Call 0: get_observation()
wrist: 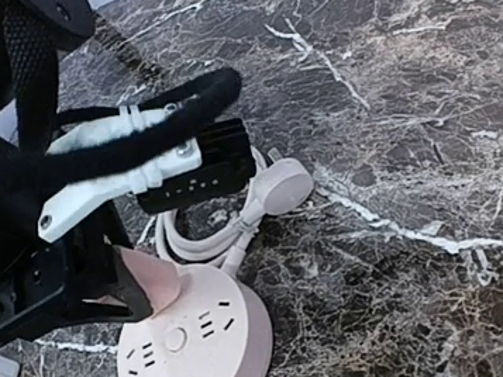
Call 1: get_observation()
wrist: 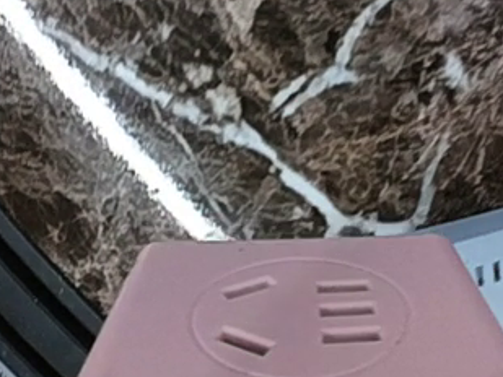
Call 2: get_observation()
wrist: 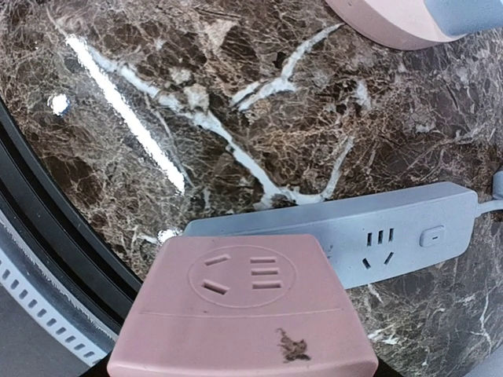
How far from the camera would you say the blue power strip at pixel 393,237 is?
12.1 cm

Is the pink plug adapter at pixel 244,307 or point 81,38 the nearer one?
the pink plug adapter at pixel 244,307

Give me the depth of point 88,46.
11.2 cm

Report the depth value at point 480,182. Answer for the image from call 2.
14.5 cm

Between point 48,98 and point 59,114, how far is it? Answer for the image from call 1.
0.8 cm

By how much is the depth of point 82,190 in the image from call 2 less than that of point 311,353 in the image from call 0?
12.0 cm

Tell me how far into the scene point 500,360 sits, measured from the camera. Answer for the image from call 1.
6.5 cm

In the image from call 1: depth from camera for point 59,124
20.6 cm

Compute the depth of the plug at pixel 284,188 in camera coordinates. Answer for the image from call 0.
28.9 cm

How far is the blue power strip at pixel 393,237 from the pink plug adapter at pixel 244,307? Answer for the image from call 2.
9.5 cm

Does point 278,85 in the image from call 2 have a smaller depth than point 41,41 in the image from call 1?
yes

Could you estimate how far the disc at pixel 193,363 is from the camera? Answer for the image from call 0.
25.9 cm

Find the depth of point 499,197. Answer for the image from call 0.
24.4 cm

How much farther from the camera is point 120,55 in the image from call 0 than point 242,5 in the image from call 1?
41.0 cm

